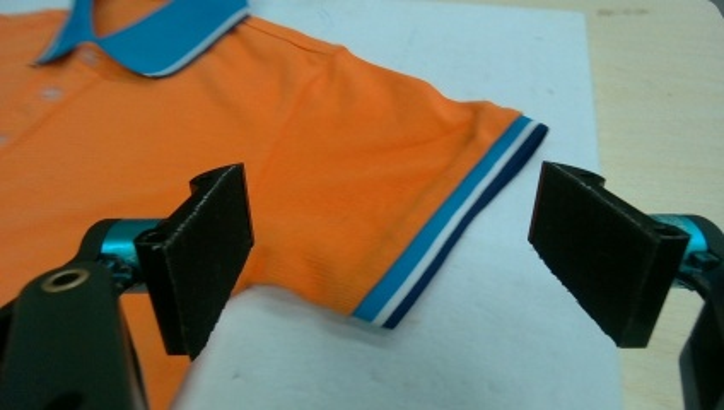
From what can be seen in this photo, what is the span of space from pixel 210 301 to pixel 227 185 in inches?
1.14

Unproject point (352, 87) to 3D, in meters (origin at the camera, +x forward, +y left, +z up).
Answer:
(0.239, 0.006, 0.075)

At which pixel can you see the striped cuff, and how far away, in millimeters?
[453,233], 173 millimeters

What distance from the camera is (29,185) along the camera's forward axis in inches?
8.47

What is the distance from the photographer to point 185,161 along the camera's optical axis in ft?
0.71

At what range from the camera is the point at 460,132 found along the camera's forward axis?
0.682ft

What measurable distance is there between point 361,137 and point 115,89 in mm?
193

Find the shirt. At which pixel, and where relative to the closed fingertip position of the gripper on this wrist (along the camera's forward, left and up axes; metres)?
(255, 146), offset (0.102, 0.070, 0.040)

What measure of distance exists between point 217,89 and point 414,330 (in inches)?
8.11

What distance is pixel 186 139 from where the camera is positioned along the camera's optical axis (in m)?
0.23

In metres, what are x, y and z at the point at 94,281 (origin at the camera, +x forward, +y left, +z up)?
(0.064, 0.046, -0.013)

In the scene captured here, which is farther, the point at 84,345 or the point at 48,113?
the point at 48,113

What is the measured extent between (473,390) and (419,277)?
4.6 centimetres

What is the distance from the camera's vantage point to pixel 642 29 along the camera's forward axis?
0.30 metres

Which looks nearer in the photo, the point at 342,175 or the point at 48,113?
the point at 342,175

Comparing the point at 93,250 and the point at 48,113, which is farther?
the point at 48,113

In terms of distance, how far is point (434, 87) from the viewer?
0.23 metres

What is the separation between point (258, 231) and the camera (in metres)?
0.18

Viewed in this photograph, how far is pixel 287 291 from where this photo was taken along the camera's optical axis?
6.46 inches
